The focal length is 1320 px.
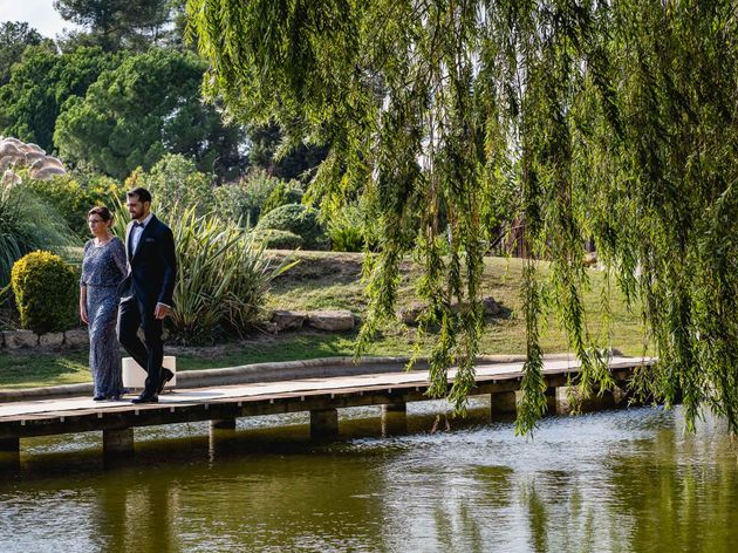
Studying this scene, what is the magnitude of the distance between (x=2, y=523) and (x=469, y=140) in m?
4.13

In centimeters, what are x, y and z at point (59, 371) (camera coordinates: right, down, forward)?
(-379, 117, 1615)

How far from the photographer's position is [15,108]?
6681 cm

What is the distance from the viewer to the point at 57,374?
15974 mm

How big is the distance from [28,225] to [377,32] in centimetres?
1235

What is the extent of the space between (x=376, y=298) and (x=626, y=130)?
161 cm

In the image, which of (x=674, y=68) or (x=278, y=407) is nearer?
(x=674, y=68)

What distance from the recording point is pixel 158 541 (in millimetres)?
8317

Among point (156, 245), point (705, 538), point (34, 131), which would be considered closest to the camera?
point (705, 538)

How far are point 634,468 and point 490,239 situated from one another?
153 inches

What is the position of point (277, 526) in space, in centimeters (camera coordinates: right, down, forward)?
(-61, 165, 869)

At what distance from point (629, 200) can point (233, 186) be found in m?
27.9

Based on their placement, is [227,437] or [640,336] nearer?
[227,437]

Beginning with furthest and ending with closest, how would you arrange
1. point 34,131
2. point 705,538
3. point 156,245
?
point 34,131 > point 156,245 > point 705,538

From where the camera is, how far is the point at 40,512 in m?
9.18

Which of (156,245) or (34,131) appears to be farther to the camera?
(34,131)

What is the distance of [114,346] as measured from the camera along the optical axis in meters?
11.8

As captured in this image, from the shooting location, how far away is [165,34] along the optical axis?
73.0 metres

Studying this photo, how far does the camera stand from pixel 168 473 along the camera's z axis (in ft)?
35.7

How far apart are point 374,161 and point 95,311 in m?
5.18

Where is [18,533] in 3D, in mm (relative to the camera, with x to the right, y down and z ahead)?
(-2245, 1645, 8450)

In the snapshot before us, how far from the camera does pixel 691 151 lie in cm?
724

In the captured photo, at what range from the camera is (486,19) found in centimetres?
737
